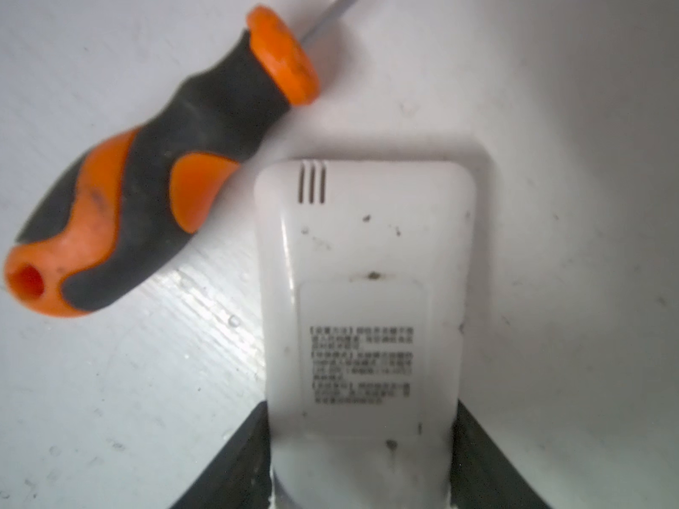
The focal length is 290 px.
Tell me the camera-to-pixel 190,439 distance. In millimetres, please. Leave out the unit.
101
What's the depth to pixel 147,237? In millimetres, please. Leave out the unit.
66
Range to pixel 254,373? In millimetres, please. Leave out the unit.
93
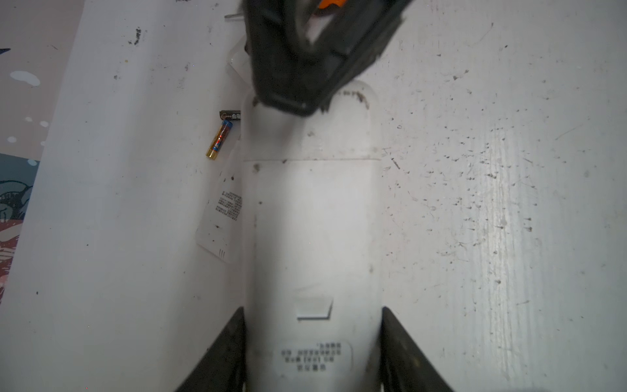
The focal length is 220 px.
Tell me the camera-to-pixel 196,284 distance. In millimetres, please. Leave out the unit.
223
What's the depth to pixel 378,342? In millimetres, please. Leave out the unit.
82
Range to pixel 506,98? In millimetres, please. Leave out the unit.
177
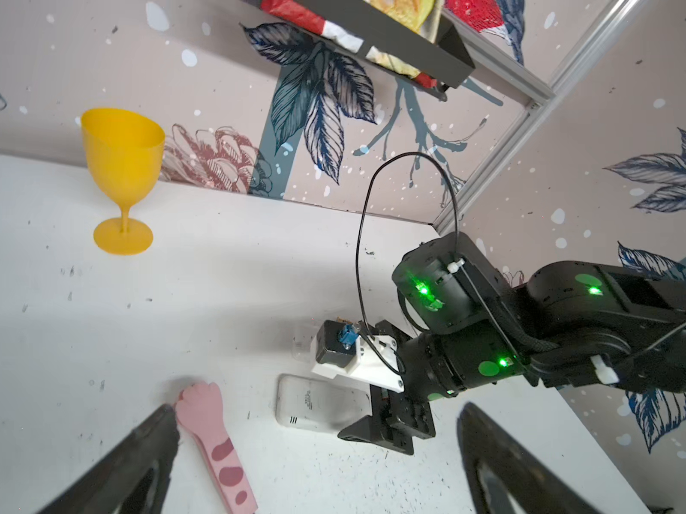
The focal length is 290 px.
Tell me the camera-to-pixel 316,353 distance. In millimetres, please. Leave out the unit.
270
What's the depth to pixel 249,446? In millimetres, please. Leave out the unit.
319
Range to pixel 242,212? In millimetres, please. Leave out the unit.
568
